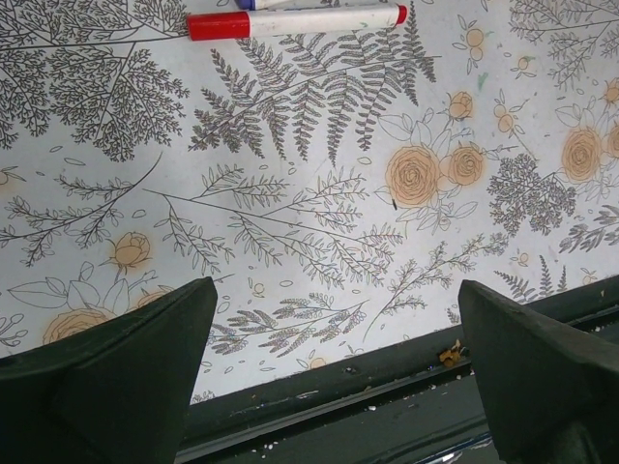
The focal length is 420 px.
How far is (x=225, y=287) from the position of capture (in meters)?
0.249

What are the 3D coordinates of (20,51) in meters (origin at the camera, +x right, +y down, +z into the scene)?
(-0.134, -0.084, 0.204)

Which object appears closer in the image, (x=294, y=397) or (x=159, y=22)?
(x=159, y=22)

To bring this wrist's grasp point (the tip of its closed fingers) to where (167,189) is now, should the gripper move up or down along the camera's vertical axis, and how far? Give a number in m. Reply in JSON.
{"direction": "up", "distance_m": 0.043}

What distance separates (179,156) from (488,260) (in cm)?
22.1

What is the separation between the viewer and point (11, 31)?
20.2cm

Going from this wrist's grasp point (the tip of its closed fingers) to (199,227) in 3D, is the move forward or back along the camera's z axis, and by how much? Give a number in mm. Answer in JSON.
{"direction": "forward", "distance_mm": 90}

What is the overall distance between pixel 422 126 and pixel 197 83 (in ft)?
0.451

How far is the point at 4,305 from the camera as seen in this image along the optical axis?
22.1 centimetres

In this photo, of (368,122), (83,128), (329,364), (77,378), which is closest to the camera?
(77,378)

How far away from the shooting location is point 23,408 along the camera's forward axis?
6.3 cm

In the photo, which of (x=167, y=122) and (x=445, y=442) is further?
(x=445, y=442)

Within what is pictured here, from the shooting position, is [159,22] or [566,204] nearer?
[159,22]

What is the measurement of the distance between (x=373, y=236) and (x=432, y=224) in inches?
1.74

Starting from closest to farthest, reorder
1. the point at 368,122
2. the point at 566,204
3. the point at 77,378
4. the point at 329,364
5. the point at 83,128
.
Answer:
the point at 77,378 < the point at 83,128 < the point at 368,122 < the point at 329,364 < the point at 566,204

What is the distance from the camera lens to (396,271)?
277 mm

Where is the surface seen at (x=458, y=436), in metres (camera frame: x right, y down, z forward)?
(0.118, 0.161, 0.316)

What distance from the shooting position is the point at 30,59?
206mm

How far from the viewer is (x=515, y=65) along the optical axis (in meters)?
0.274

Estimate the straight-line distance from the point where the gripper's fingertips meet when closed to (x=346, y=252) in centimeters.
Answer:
11.7

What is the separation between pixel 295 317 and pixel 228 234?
67 millimetres

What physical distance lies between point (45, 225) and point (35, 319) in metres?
0.050

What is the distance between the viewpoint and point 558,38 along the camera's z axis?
0.280 m

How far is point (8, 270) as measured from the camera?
218 millimetres

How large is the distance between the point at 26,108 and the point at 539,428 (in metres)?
0.244

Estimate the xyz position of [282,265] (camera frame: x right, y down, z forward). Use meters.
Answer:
(-0.016, 0.020, 0.255)

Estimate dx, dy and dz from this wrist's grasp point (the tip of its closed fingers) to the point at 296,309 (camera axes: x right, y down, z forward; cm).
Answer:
(-1.7, 2.9, 11.4)
